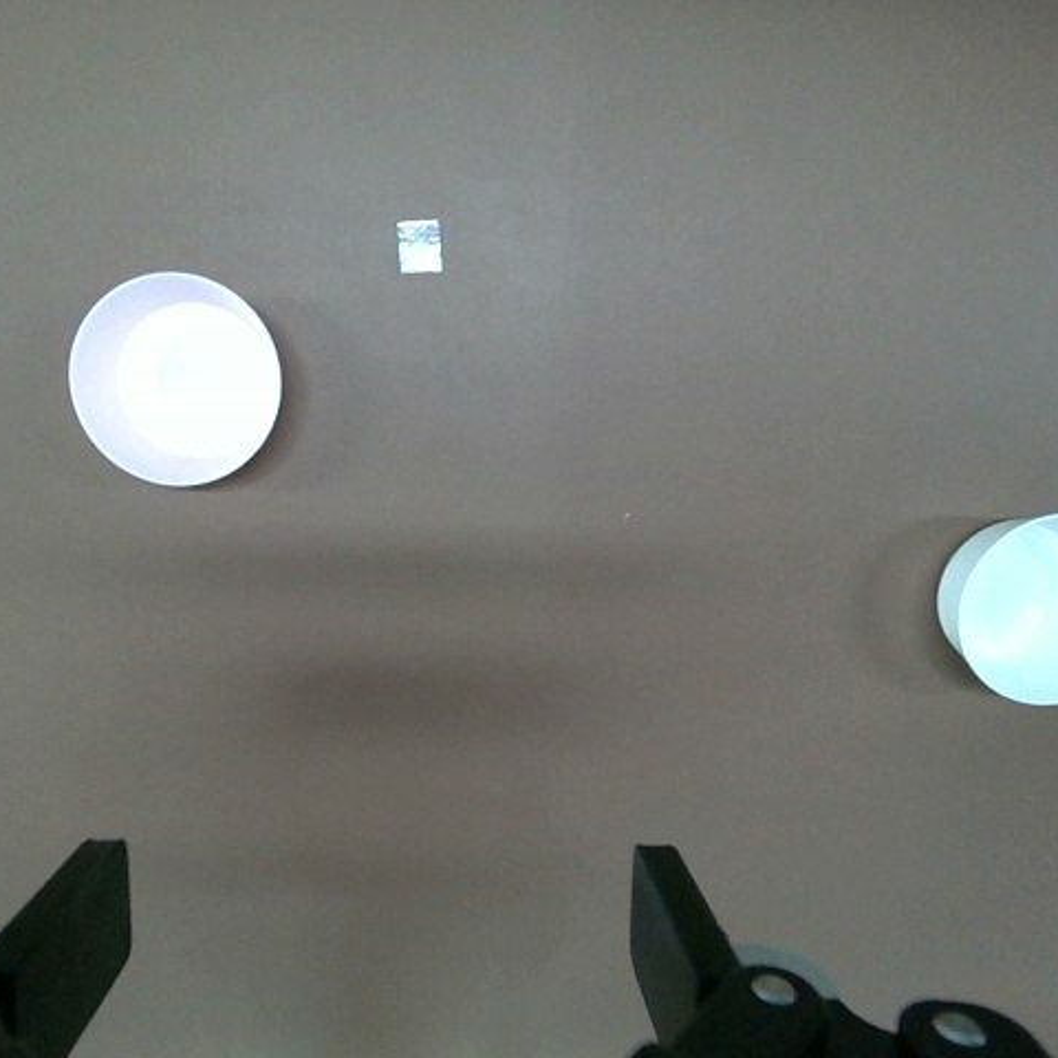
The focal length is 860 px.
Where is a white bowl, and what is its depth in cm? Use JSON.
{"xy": [1041, 607], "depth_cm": 54.6}
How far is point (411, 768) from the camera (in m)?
0.58
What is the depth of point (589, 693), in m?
0.56
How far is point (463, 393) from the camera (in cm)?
52.7
